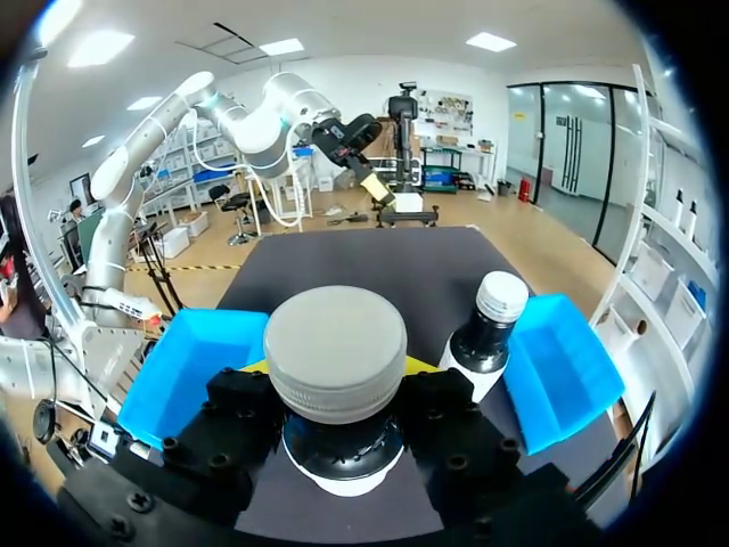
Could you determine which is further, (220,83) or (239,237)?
(220,83)

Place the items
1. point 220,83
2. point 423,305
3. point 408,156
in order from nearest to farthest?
point 423,305
point 408,156
point 220,83

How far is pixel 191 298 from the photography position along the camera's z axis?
1626mm

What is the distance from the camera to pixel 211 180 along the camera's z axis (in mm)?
3536

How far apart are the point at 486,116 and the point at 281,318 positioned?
4.995 metres

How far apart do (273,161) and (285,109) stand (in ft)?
0.391

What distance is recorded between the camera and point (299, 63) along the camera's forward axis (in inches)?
114.54

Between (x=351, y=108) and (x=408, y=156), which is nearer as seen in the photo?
(x=408, y=156)

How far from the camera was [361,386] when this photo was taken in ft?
0.201

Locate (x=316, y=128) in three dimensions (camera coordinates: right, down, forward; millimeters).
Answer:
(-61, -242, 369)

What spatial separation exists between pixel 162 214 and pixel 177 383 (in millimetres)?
5009

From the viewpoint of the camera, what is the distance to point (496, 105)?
3156 millimetres

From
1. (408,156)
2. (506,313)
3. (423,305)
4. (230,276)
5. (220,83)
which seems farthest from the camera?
(220,83)

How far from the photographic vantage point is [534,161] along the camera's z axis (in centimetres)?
296.4

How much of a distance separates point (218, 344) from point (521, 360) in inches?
17.76

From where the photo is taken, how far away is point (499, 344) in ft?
0.513

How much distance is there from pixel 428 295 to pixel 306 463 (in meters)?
0.409

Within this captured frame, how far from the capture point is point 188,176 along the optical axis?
359.7 centimetres

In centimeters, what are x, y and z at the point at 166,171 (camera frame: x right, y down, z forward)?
(-237.0, -122.8, 225.0)

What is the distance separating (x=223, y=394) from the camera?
0.221 ft

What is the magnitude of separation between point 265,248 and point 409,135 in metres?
2.117

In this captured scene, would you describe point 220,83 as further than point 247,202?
Yes

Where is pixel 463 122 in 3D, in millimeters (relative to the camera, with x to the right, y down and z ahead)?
(2024, -2610, 3445)
